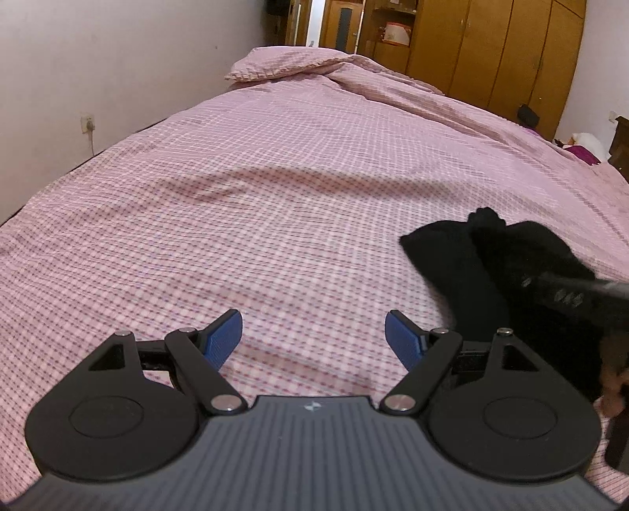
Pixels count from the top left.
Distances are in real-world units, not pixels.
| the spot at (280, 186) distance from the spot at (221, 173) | 6.8 centimeters |
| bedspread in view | yes |
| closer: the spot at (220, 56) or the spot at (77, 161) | the spot at (77, 161) |
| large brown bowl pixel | not found |
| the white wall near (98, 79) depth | 97.8 centimeters |
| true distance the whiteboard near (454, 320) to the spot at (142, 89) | no whiteboard in view |
